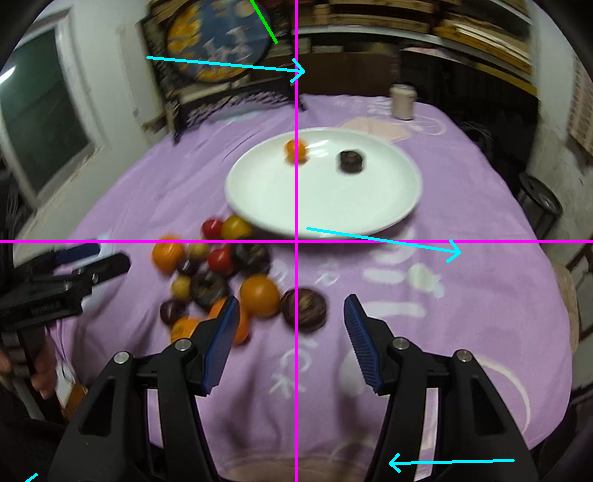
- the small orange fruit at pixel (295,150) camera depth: 32.2 cm
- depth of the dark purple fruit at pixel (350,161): 30.0 cm
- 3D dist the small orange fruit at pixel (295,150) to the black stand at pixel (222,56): 43.2 cm
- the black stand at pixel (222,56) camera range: 44.2 cm
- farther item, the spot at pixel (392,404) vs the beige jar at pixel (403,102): the beige jar at pixel (403,102)
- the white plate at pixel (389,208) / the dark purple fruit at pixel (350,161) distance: 9.4 cm
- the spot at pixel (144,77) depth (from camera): 97.0 cm
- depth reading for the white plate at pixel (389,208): 25.1 cm
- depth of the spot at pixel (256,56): 46.7 cm
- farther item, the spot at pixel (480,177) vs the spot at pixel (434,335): the spot at pixel (480,177)
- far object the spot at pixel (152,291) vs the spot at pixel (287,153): the spot at pixel (287,153)
